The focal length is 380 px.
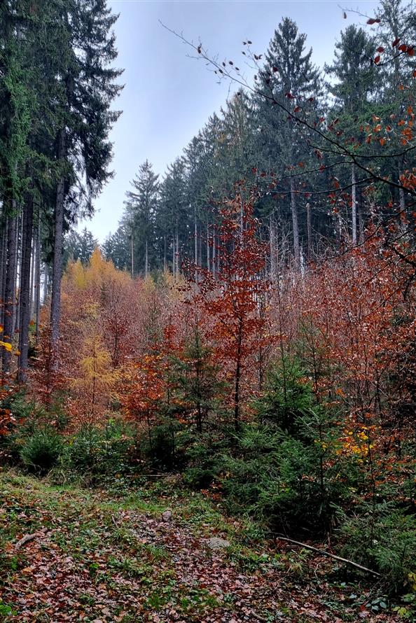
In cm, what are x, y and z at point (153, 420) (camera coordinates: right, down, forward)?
(-136, 273, 945)

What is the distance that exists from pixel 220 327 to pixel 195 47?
6.64m

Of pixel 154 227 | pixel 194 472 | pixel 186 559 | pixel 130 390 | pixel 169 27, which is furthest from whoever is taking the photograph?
pixel 154 227

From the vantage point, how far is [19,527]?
5355 mm

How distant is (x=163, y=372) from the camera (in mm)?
9398

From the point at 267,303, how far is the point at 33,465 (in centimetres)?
757

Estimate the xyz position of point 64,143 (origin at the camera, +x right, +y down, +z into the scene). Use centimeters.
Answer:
(-649, -756, 1695)

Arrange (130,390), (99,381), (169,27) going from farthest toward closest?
(99,381) → (130,390) → (169,27)

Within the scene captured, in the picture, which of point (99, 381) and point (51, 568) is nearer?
point (51, 568)

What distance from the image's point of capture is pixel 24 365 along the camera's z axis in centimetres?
1628

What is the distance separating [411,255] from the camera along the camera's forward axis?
146 inches

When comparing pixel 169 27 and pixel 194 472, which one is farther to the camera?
pixel 194 472

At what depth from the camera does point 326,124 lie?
3.47m

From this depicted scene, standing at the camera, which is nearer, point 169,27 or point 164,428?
point 169,27

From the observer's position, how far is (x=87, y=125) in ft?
55.1

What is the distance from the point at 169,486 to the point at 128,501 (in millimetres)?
1021

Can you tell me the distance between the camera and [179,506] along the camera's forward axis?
7430 millimetres

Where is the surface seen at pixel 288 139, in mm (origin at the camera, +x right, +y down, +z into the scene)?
(5186, -11119, 24328)

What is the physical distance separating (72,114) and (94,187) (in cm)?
328

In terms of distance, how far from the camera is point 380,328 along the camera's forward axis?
7.89 meters

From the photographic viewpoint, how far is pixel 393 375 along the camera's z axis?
8.31 meters

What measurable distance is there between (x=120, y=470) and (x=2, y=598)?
5782mm

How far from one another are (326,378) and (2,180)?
9.72 metres
